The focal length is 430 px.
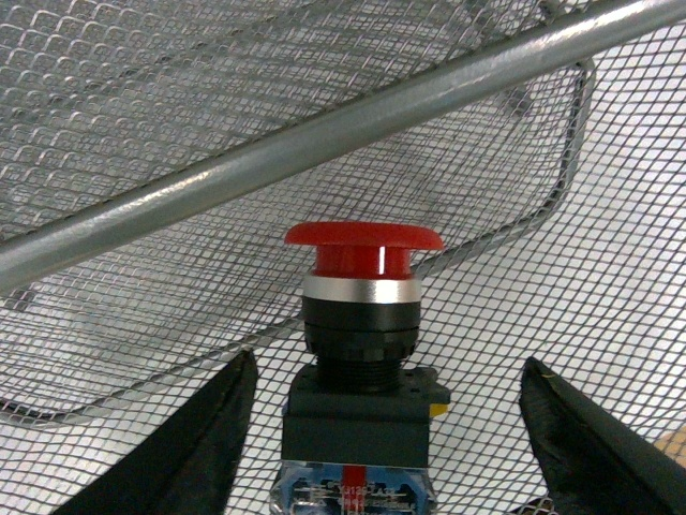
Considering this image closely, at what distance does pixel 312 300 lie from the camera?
0.103 m

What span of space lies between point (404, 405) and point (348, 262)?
0.114 ft

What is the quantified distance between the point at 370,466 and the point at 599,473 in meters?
0.045

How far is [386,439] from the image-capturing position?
95 mm

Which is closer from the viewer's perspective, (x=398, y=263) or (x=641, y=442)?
(x=641, y=442)

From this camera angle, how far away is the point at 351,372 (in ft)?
0.326

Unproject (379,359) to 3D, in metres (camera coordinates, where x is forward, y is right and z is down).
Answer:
(0.098, 0.009, 0.022)

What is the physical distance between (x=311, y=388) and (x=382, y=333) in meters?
0.021

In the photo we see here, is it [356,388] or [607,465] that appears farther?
[356,388]

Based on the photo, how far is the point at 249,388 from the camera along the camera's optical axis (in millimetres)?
98

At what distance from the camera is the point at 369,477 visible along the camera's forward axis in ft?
0.309

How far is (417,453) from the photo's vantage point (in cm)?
9.5

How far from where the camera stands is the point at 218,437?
0.080m

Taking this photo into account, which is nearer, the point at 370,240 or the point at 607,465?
the point at 607,465

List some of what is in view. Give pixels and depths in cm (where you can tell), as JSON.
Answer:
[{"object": "rack", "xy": [323, 129]}, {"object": "button", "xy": [363, 323], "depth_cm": 9.7}]

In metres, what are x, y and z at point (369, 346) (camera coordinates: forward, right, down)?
(0.097, 0.006, 0.019)

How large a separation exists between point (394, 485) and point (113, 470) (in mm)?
58

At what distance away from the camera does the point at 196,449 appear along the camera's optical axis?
0.234 feet
